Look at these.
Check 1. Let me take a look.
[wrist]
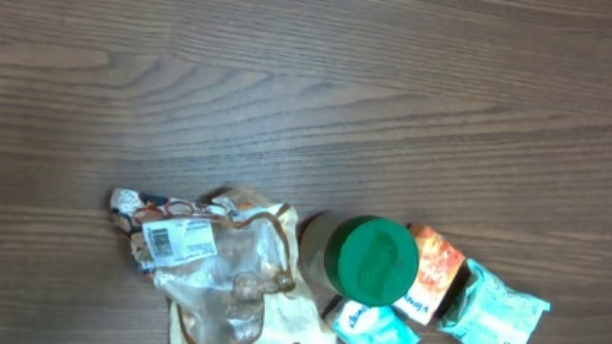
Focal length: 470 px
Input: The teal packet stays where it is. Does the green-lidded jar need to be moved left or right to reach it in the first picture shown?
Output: Right.
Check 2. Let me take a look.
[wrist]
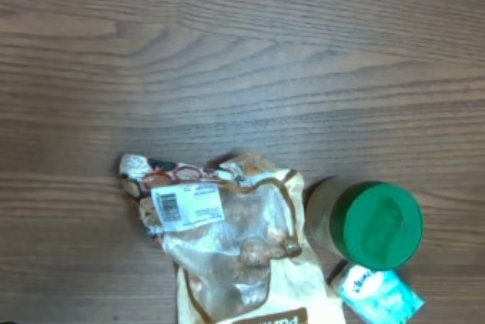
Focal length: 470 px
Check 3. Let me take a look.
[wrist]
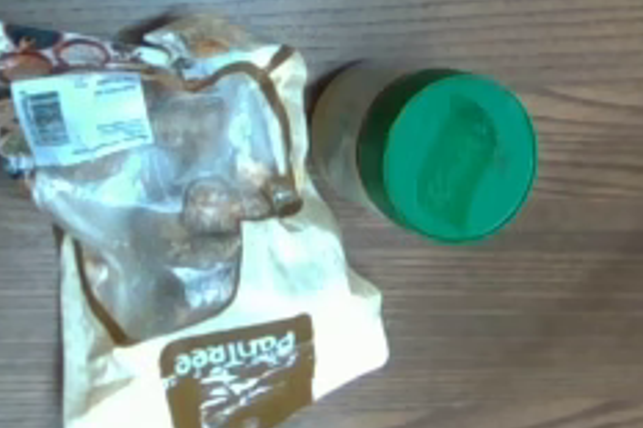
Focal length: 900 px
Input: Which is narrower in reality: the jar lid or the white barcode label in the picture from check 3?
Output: The white barcode label.
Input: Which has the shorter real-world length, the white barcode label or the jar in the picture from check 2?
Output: The white barcode label.
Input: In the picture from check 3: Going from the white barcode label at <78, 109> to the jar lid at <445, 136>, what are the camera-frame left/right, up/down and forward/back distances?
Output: Right by 5.5 in, down by 0.4 in, back by 0.2 in.
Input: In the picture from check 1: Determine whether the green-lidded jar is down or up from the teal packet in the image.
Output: Up.
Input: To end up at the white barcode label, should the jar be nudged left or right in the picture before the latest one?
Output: Left.
